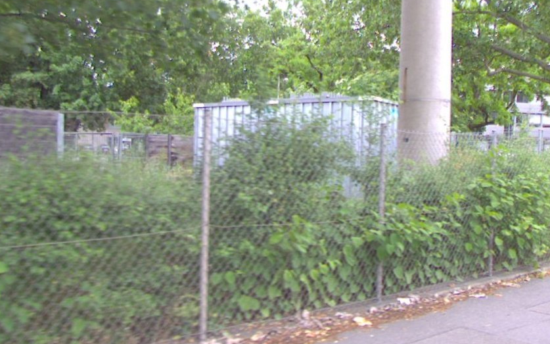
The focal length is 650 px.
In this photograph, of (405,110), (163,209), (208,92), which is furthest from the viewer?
(208,92)

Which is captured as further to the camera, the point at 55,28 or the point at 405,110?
the point at 405,110

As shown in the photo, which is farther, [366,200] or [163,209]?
[366,200]

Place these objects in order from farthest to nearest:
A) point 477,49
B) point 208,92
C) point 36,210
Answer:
1. point 208,92
2. point 477,49
3. point 36,210

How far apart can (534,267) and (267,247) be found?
4.15m

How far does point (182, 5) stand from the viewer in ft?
15.0

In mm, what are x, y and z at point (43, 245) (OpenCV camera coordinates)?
(-1382, 421, 3842)

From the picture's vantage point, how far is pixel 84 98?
100 feet

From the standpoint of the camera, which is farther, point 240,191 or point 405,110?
point 405,110

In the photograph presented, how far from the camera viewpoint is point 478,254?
23.8 feet

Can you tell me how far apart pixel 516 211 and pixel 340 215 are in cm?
262

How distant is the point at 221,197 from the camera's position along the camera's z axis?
16.3 ft

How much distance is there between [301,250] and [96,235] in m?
1.74

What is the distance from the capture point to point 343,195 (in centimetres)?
589

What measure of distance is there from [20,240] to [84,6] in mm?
1448

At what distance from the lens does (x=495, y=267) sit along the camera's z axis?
301 inches

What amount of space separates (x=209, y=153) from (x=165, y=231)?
2.22 ft

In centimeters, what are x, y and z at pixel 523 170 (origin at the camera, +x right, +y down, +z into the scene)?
(274, -2, 732)

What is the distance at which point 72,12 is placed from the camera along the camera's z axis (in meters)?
3.93

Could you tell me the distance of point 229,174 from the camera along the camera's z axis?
5249 millimetres

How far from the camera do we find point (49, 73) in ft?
104

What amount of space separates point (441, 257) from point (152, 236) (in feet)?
11.0

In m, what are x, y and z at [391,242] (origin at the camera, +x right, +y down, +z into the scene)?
(1.02, 0.59, 5.77)
